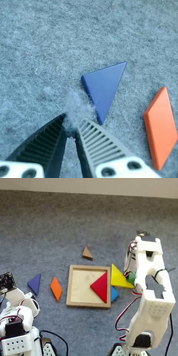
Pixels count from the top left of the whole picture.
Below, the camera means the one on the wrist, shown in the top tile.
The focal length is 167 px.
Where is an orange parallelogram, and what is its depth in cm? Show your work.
Position in the image: (160, 126)
Edges: (145, 131), (175, 125)
Size in the image = sqrt((175 - 145)^2 + (131 - 125)^2) = 31 px
Physical size ≈ 2.7 cm
Distance = focal length * physical size / size in the image = 167 * 2.7 / 31 = 14.5 cm
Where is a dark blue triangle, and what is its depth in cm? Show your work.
Position in the image: (104, 87)
Edges: (81, 81), (115, 93)
Size in the image = sqrt((115 - 81)^2 + (93 - 81)^2) = 36 px
Physical size ≈ 3.1 cm
Distance = focal length * physical size / size in the image = 167 * 3.1 / 36 = 14.4 cm
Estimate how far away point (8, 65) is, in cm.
14.7
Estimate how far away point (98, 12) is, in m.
0.173
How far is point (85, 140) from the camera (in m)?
0.096
